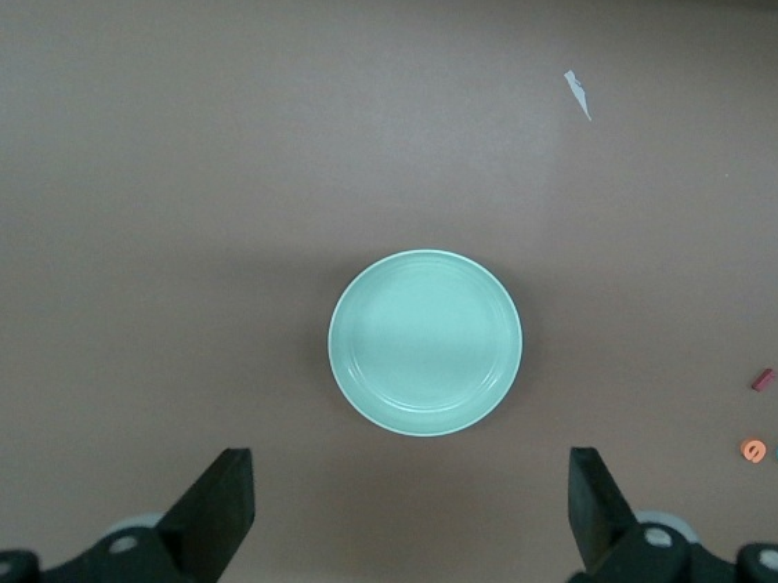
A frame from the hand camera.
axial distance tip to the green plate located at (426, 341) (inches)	15.6
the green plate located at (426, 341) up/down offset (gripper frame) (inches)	down: 2.4
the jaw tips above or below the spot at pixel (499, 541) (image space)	above
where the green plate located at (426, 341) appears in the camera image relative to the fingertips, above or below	above
